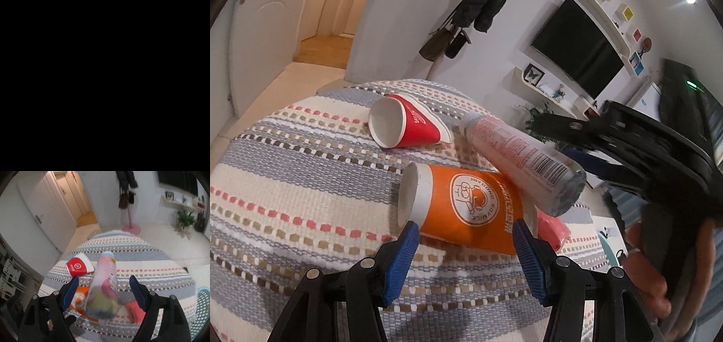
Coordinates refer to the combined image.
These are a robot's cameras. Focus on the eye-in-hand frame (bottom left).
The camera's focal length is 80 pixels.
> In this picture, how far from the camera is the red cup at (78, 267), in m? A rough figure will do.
0.22
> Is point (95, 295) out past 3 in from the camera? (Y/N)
Y
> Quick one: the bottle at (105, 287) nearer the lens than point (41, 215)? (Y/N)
Y
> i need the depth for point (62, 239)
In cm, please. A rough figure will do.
165
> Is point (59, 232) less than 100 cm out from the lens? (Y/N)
N
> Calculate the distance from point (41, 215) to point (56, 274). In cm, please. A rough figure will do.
147
